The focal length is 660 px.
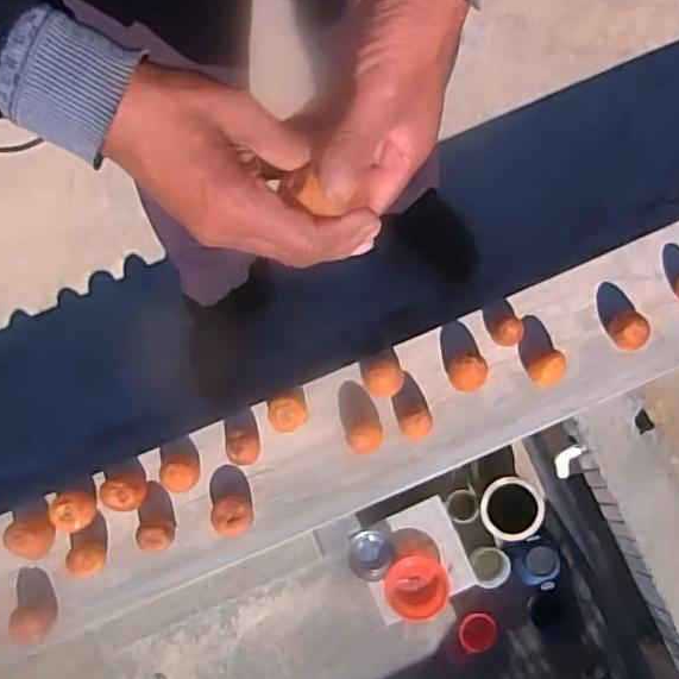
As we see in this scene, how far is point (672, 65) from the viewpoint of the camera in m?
1.378

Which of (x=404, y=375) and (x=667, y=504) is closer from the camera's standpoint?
(x=404, y=375)

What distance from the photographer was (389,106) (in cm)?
39.0

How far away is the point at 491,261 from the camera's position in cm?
130.8

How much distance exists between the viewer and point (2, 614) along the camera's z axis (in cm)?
93.3

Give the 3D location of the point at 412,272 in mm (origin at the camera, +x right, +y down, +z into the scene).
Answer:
(150, -125, 1323)

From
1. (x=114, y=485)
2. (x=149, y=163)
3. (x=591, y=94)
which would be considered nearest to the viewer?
(x=149, y=163)

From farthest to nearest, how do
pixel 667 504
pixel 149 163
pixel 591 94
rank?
pixel 667 504, pixel 591 94, pixel 149 163

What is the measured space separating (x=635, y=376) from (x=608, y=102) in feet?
2.341

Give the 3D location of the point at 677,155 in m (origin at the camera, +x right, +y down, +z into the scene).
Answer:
(0.688, -0.368, 1.322)

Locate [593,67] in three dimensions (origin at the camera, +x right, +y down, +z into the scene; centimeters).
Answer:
(53.2, -55.3, 139.2)

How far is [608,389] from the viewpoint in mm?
901

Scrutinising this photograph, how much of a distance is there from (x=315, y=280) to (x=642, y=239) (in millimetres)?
618

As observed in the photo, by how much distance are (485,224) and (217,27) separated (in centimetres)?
77.2

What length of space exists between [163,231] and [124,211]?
320 mm

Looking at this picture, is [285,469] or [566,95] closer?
[285,469]

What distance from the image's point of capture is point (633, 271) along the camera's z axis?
95.0 centimetres

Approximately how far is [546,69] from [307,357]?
76.5cm

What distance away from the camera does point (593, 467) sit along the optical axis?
255.0 cm

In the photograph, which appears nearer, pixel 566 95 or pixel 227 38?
pixel 227 38

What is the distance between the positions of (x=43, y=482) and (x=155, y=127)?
103.3 cm

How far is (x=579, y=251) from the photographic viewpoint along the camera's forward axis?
1.274m

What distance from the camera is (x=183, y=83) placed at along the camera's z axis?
15.25 inches
